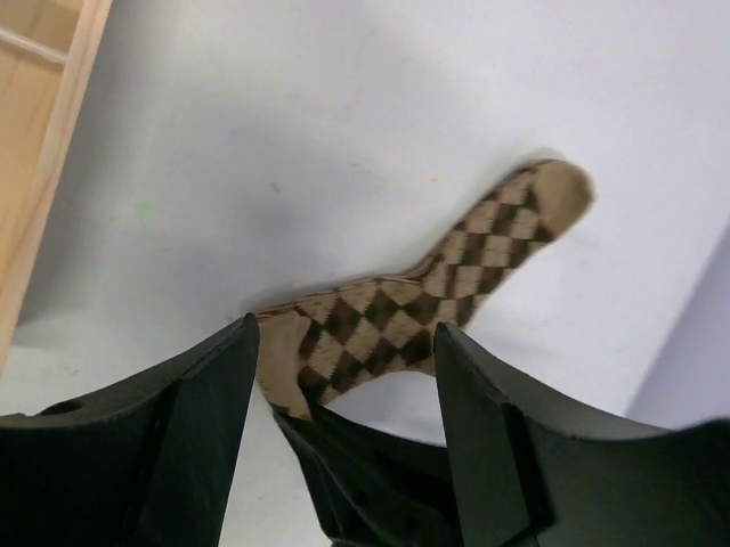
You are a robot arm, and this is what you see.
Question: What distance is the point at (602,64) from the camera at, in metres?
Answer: about 0.340 metres

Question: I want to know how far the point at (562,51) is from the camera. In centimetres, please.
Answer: about 31.2 centimetres

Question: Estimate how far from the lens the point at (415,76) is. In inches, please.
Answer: about 10.1 inches

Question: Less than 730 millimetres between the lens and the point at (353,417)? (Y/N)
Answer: Y

